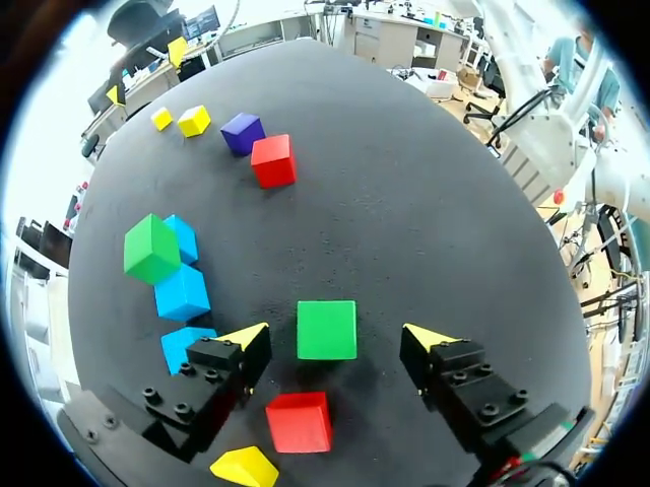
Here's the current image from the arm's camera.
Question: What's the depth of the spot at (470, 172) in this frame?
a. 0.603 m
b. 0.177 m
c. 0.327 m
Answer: b

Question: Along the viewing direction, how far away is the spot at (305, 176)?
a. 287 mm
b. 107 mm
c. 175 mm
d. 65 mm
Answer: c

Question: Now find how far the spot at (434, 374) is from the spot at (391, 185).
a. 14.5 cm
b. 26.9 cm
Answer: a

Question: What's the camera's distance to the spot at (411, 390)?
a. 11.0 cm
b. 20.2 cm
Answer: a

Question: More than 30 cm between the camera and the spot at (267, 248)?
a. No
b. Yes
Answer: a

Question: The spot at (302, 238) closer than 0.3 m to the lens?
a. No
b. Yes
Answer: b

